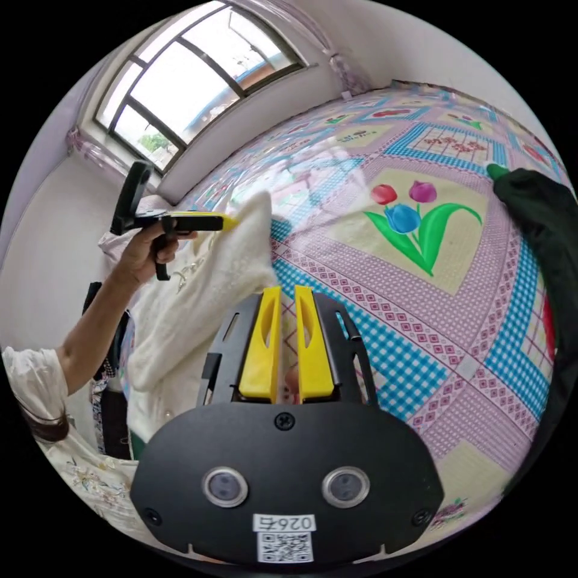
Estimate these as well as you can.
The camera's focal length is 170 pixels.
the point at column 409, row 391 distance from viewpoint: 11.0 cm
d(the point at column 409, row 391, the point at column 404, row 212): 20.7 cm
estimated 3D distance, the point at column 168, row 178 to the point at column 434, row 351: 248.2 cm
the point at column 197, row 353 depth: 23.4 cm
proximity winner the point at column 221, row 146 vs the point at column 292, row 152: The point at column 292, row 152
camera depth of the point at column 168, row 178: 142.9 cm
